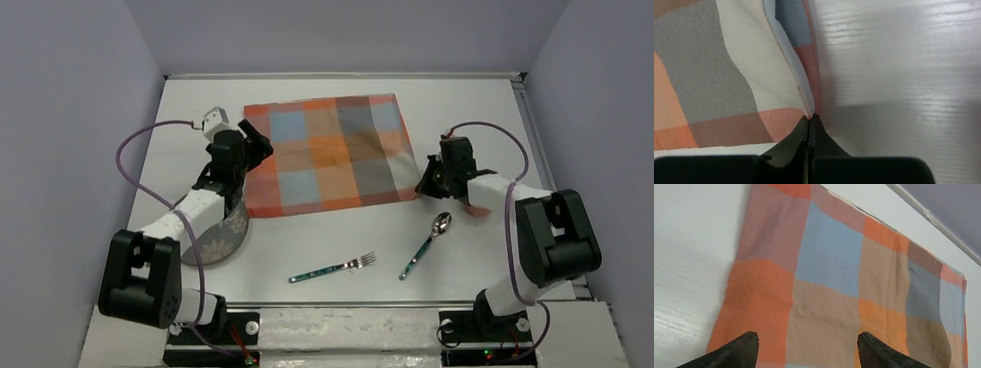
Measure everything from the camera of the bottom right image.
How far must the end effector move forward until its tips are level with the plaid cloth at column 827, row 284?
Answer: Estimated 13.9 cm.
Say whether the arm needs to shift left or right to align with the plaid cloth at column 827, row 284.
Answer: Confirmed: right.
